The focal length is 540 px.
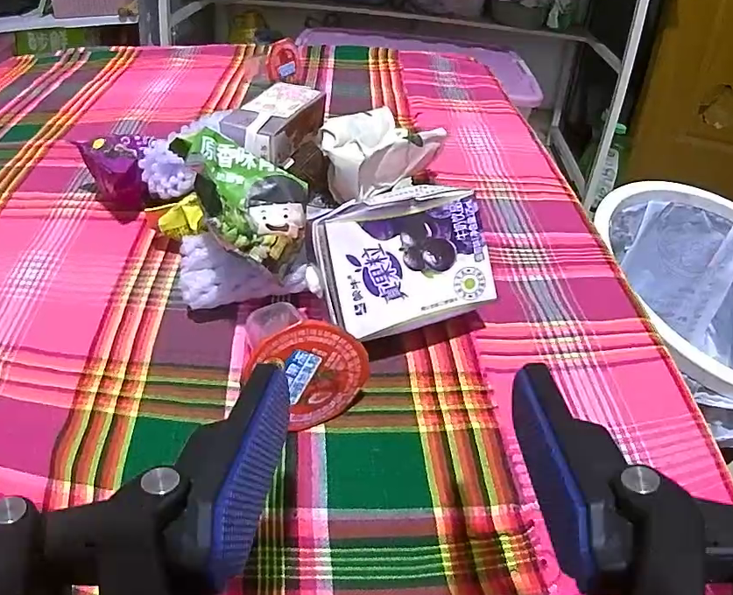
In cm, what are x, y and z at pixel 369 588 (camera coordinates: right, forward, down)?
(-0.1, 15.6, 9.5)

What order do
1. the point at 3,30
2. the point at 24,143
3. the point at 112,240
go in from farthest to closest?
the point at 3,30, the point at 24,143, the point at 112,240

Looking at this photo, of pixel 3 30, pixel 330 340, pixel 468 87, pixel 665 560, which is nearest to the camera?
pixel 665 560

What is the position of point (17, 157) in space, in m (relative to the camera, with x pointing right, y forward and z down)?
(-0.274, 0.343, -0.099)

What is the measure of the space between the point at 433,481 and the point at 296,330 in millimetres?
74

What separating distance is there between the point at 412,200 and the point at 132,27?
1.11m

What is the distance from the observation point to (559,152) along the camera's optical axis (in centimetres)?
143.7

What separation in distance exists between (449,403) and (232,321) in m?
0.10

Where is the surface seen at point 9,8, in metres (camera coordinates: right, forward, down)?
(-0.921, 0.985, -0.683)

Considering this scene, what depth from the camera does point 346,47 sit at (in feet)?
1.76

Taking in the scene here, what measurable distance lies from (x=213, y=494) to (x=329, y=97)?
1.364 feet

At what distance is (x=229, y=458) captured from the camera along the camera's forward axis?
0.09m

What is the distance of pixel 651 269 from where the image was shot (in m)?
0.46

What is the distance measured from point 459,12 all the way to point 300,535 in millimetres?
1291

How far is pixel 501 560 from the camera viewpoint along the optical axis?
6.40 inches

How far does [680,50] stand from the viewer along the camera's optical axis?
1013 millimetres

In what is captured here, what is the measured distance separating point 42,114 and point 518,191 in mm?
409

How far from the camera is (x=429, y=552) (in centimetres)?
16.6

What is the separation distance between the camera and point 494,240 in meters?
0.30

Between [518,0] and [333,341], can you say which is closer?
[333,341]

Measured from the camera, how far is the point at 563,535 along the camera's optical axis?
0.08 metres

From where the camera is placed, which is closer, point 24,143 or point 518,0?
point 24,143

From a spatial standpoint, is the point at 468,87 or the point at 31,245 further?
the point at 468,87
